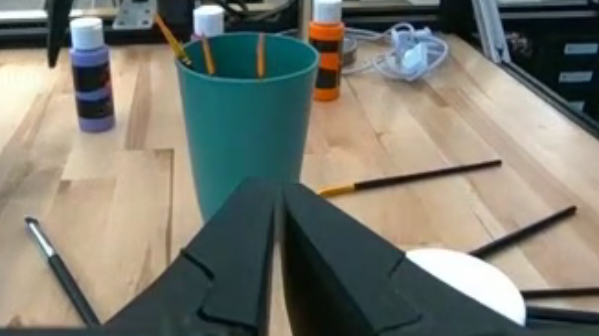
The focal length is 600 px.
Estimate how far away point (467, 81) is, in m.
0.61
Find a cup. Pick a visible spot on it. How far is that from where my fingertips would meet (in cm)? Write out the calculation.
Where the fingertips would meet: at (275, 205), depth ≈ 11.0 cm
Cup: at (245, 112), depth ≈ 33.8 cm
Forward = object depth - fingertip depth = 33.8 - 11.0 = 22.8 cm
Right of the fingertips ≈ 0.4 cm
Down from the fingertips ≈ -1.2 cm
Distance = sqrt(forward^2 + right^2 + down^2) = sqrt(22.8^2 + 0.4^2 + (-1.2)^2) = 22.8 cm
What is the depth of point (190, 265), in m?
0.07
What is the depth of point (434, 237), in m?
0.39
